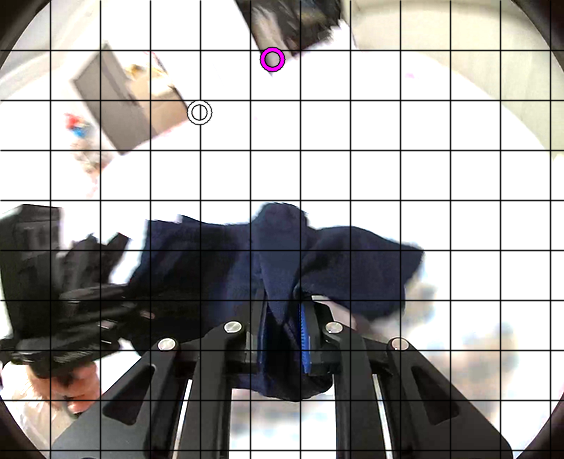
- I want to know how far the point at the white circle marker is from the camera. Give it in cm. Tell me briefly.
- Approximately 171.0cm.
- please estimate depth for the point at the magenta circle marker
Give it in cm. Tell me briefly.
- Maybe 138.5cm.
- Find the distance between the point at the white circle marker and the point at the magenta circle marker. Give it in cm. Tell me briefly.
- Around 82.5cm.
